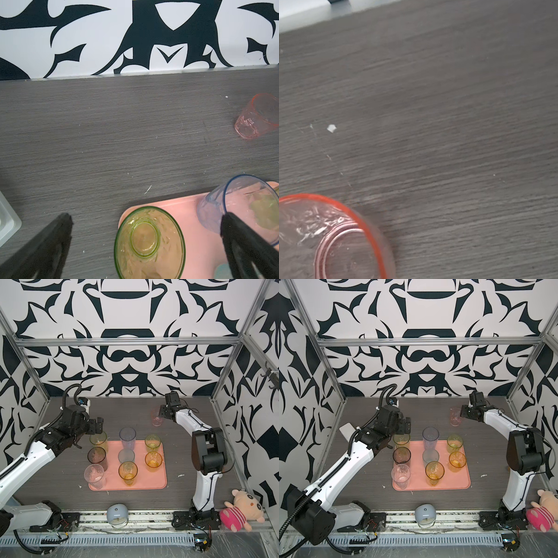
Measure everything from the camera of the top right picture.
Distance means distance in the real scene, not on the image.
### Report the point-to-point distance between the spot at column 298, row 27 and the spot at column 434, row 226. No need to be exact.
23 centimeters

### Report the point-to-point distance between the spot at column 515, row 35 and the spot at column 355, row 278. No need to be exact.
23 centimeters

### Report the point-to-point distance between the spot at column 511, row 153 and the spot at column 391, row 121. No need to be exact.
10 centimeters

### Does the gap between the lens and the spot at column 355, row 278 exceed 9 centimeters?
yes

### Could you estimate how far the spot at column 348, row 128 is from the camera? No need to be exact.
23 centimeters

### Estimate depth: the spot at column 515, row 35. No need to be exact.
24 centimeters

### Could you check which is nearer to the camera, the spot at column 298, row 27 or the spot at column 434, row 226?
the spot at column 434, row 226

